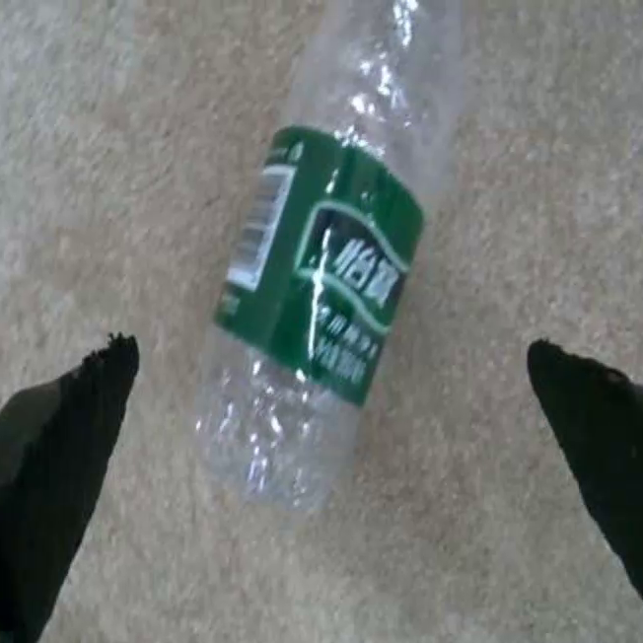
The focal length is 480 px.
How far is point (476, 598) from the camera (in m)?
0.215
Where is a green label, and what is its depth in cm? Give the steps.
Pixel: (322, 257)
Endpoints: (242, 235), (402, 290)
Span in the image = √((402 − 242)² + (290 − 235)²) = 169 px
True span ≈ 5.6 cm
Distance from the camera = focal length × true span ÷ span in the image = 480 × 5.6 ÷ 169 = 15.9 cm
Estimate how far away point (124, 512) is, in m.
0.224
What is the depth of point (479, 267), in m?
0.207
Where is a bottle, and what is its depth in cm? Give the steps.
Pixel: (359, 156)
Endpoints: (251, 212), (410, 267)
Span in the image = √((410 − 251)² + (267 − 212)²) = 168 px
True span ≈ 5.5 cm
Distance from the camera = focal length × true span ÷ span in the image = 480 × 5.5 ÷ 168 = 15.7 cm
